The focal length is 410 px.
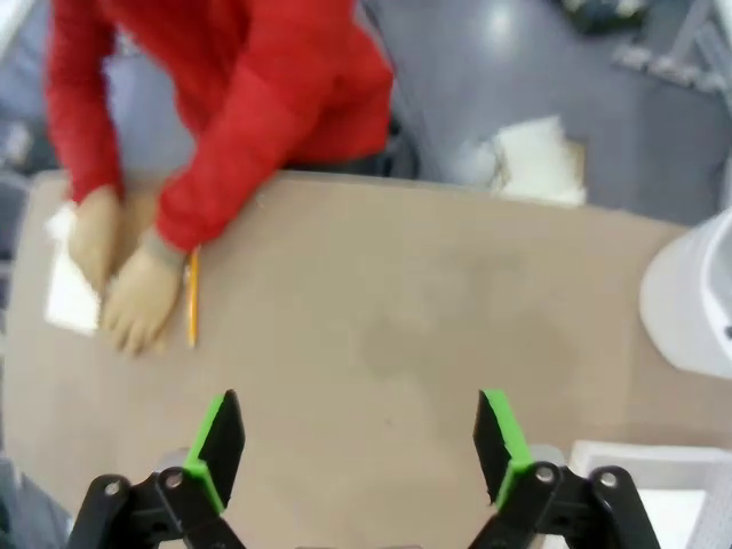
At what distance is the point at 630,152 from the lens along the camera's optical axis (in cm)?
118.8

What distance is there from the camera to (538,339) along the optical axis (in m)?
0.383

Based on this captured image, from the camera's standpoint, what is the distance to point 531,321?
38.7cm

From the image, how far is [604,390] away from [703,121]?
1.499m

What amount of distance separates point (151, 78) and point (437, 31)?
4.716 ft

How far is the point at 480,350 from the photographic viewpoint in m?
0.396

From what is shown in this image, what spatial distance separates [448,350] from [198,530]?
0.356 m

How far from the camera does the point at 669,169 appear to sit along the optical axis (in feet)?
3.761

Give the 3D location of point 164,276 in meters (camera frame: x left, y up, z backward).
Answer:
(0.240, 0.011, -0.459)

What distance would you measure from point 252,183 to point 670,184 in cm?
140.0

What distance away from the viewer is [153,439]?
477 millimetres

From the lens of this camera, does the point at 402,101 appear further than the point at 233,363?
Yes

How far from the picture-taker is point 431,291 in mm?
415

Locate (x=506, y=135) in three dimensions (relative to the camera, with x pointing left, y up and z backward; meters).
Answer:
(-0.400, 0.424, -1.085)

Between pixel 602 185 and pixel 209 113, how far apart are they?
1220 millimetres

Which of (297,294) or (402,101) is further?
(402,101)

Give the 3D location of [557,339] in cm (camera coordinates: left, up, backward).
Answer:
(-18.9, -5.3, -37.9)

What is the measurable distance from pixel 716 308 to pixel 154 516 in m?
0.346

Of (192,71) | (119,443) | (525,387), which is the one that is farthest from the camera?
(119,443)

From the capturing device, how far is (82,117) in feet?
1.481

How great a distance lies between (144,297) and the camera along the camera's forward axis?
0.457 meters

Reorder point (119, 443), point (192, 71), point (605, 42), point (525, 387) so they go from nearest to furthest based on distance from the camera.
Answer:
point (525, 387), point (192, 71), point (119, 443), point (605, 42)

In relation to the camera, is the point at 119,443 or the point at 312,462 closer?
the point at 312,462
